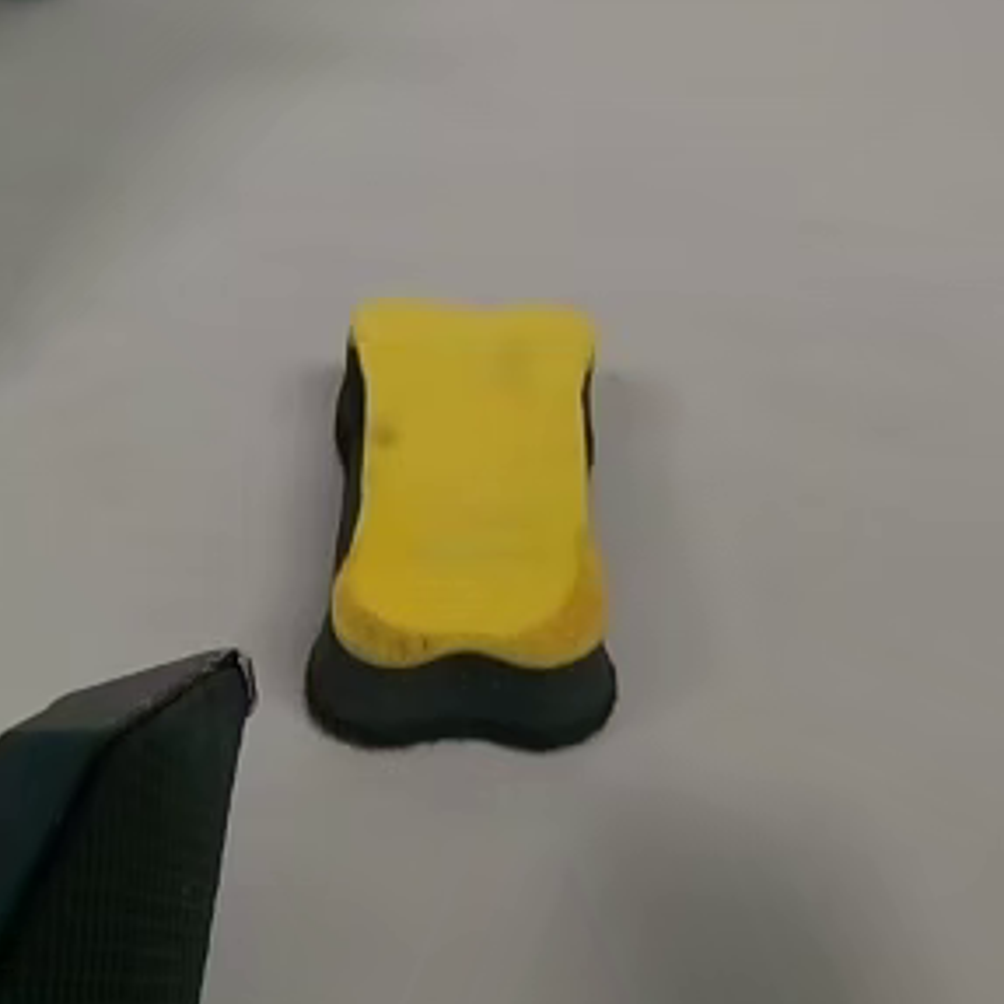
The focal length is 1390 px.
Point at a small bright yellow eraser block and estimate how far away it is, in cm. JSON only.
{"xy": [470, 557], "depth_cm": 16.3}
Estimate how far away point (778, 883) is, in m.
0.153
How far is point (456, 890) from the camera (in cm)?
14.9
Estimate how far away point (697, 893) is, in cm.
15.1
